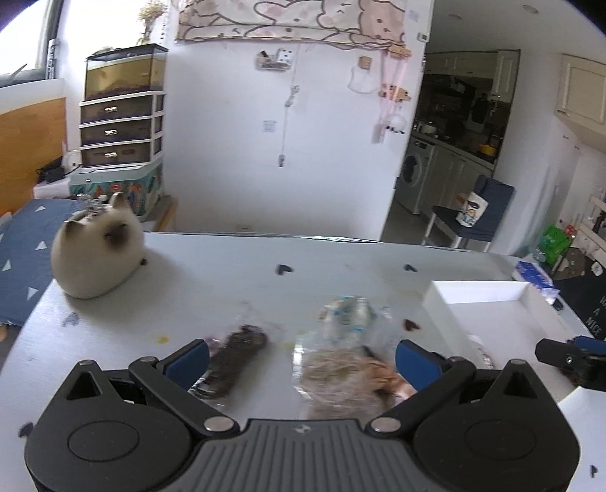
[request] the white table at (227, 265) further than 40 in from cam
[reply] nope
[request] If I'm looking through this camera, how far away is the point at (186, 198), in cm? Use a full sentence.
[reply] The camera sees the point at (186, 198) at a depth of 126.1 cm.
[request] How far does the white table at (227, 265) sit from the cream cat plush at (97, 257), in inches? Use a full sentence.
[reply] The 3D distance between the cream cat plush at (97, 257) and the white table at (227, 265) comes to 8.7 in.
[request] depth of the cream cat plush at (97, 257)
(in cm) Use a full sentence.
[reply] From the lens, the cream cat plush at (97, 257) is about 32.8 cm away.
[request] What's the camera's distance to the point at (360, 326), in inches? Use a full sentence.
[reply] The depth of the point at (360, 326) is 13.2 in.
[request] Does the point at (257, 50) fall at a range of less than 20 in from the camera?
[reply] nope
